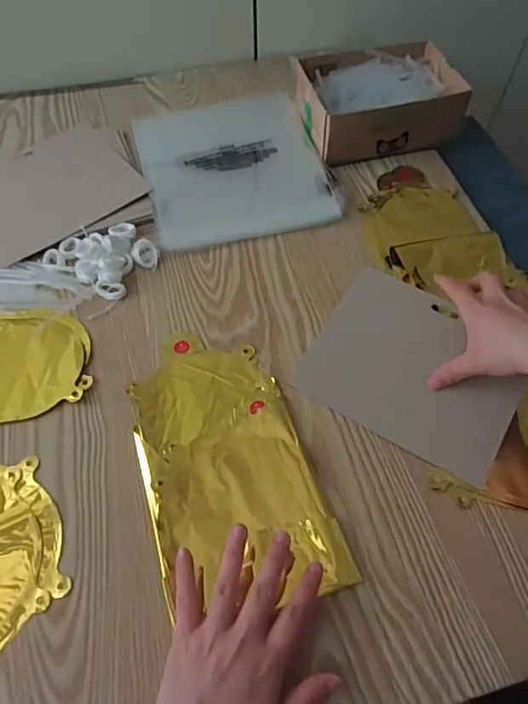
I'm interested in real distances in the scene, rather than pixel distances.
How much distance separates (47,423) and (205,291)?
0.663 feet

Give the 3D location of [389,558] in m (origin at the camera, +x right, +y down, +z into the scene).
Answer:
(0.099, 0.164, 0.407)

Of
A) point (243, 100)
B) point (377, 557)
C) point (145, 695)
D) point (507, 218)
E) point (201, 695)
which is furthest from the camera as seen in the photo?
point (243, 100)

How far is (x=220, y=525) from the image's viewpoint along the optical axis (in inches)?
16.39

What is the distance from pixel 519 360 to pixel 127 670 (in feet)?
1.242

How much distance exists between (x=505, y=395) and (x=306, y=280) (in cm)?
22.7

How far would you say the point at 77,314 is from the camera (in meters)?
0.525

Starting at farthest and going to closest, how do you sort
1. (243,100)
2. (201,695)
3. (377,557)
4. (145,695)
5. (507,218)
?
1. (243,100)
2. (507,218)
3. (377,557)
4. (145,695)
5. (201,695)

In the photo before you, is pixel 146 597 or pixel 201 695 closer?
pixel 201 695

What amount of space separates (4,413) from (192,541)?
0.210 metres

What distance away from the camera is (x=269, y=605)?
0.350 m

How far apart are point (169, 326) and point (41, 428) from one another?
152mm

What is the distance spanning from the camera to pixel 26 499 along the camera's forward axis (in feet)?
1.403

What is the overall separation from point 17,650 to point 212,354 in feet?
0.923

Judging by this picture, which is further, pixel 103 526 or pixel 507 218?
pixel 507 218

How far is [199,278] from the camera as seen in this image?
552mm

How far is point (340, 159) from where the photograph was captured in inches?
24.85

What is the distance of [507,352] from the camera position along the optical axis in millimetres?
425

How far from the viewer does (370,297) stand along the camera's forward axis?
68.5 cm

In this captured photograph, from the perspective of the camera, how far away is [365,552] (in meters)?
0.408

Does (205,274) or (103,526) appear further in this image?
(205,274)

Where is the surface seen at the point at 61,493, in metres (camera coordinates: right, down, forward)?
(-0.170, 0.119, 0.432)

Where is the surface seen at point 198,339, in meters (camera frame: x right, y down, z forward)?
(-0.066, -0.012, 0.512)
